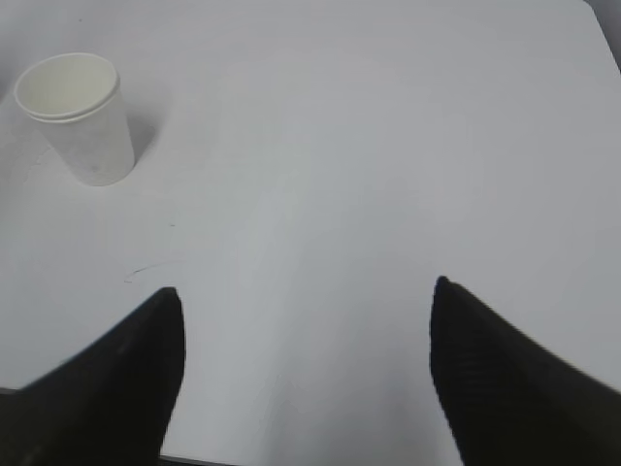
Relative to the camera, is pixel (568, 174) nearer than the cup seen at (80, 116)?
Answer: no
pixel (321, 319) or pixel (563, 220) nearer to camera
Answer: pixel (321, 319)
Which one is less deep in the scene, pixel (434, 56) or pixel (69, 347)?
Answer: pixel (69, 347)
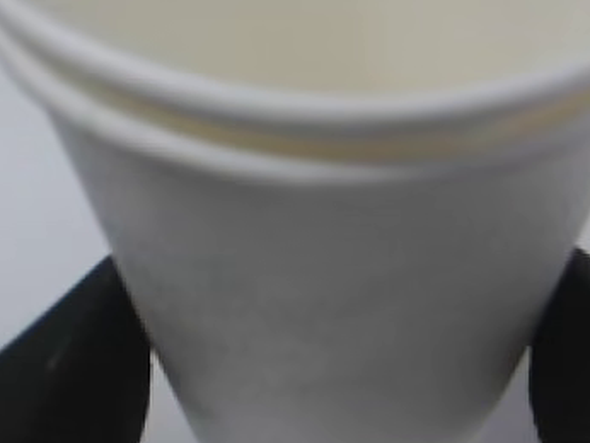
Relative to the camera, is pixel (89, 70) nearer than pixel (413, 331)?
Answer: yes
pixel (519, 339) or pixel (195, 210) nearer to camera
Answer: pixel (195, 210)
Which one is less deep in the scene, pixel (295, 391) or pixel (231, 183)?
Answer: pixel (231, 183)
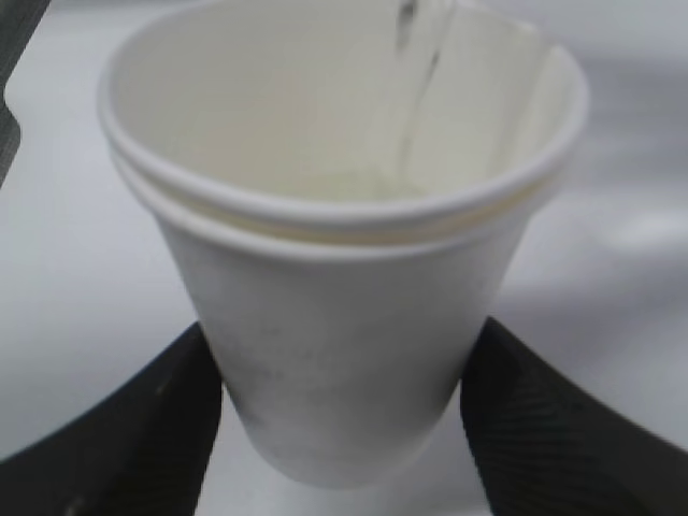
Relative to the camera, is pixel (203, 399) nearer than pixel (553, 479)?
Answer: no
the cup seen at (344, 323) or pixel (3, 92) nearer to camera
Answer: the cup seen at (344, 323)
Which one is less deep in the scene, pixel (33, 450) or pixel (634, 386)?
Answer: pixel (33, 450)
